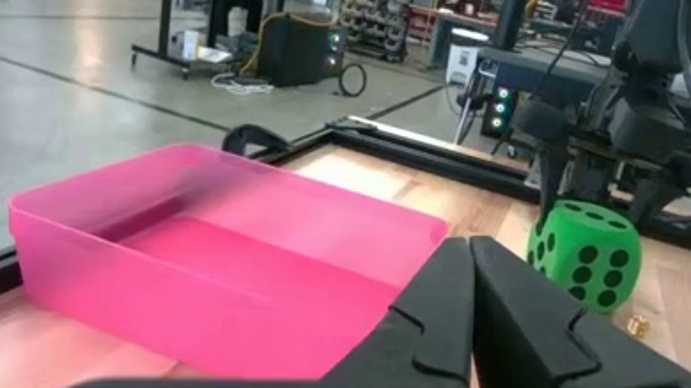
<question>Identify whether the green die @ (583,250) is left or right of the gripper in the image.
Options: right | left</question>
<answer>right</answer>
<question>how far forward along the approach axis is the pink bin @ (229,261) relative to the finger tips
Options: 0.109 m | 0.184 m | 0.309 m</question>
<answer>0.309 m</answer>
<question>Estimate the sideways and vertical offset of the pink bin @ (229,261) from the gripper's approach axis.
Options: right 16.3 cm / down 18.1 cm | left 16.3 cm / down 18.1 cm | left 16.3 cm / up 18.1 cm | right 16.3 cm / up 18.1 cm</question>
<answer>left 16.3 cm / down 18.1 cm</answer>
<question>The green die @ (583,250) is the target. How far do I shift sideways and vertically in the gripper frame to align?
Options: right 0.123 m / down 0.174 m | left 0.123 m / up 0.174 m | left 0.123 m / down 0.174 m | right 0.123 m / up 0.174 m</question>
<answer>right 0.123 m / down 0.174 m</answer>
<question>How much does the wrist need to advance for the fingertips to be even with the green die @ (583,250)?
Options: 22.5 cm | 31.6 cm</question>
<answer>31.6 cm</answer>
